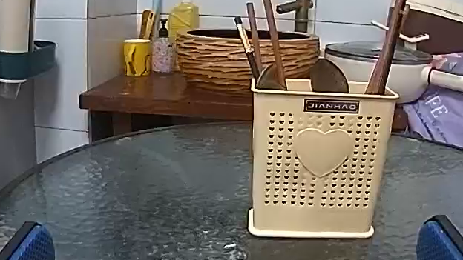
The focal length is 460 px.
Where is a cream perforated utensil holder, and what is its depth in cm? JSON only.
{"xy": [321, 158], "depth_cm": 43.4}
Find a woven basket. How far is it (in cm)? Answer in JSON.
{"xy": [211, 63], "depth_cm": 108.9}
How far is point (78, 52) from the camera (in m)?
1.13
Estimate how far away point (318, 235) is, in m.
0.45
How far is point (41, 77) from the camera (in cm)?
115.0
